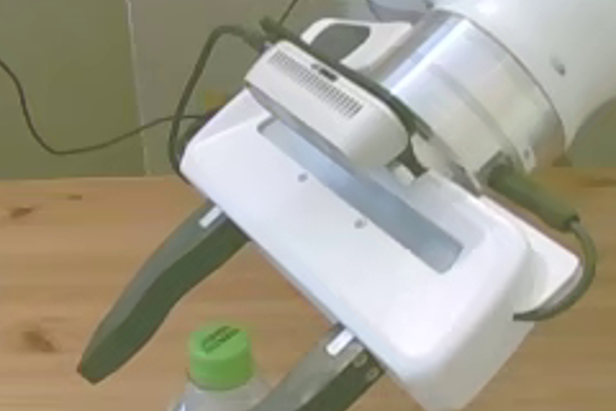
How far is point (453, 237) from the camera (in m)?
0.387
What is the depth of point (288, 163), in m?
0.452
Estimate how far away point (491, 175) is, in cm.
40.9
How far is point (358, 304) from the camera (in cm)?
38.7
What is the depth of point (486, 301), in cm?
36.1
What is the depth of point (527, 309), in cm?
37.6
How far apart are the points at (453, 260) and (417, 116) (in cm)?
6.4
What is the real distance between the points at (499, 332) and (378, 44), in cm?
14.0
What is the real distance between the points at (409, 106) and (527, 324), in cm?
9.8
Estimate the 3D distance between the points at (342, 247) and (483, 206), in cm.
5.9
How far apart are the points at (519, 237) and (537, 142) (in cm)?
6.4
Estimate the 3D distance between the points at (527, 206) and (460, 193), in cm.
2.7
